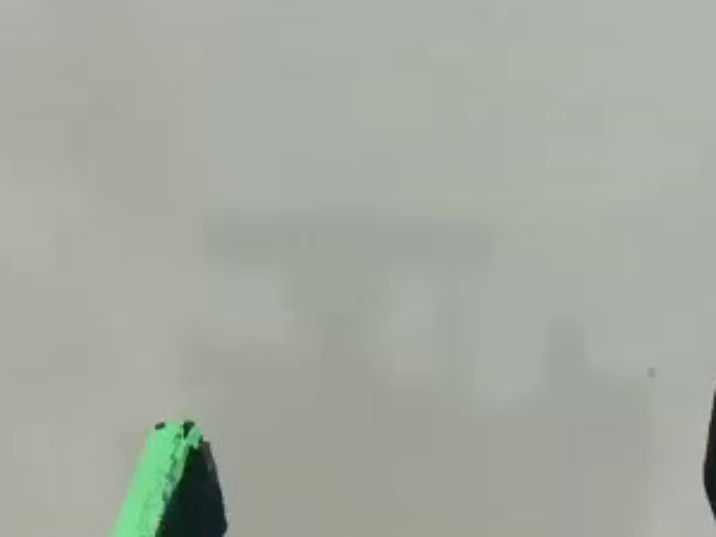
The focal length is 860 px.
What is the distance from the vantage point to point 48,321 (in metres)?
0.245

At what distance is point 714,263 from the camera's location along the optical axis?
25.6cm

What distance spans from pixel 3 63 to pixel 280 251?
105 millimetres

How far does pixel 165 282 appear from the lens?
24.7 cm

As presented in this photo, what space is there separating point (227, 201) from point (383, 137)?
0.161 feet

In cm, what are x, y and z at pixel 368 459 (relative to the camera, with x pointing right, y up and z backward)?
(0.3, -5.5, -24.7)

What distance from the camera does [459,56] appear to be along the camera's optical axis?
10.04 inches

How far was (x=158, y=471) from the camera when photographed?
119 millimetres

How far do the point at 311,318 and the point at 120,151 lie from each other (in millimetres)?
75

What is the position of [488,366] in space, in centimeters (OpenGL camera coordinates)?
(3.8, -2.9, -25.0)

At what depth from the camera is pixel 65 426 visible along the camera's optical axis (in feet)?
0.797

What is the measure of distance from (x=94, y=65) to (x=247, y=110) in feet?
0.163

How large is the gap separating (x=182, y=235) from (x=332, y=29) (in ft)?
0.248

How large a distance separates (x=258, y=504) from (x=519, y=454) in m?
0.078

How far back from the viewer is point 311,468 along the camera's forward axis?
246mm

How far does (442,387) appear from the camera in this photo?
249 millimetres

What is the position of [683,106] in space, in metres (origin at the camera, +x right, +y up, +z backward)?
(0.103, 0.051, -0.258)

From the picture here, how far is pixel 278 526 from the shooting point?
0.245 m
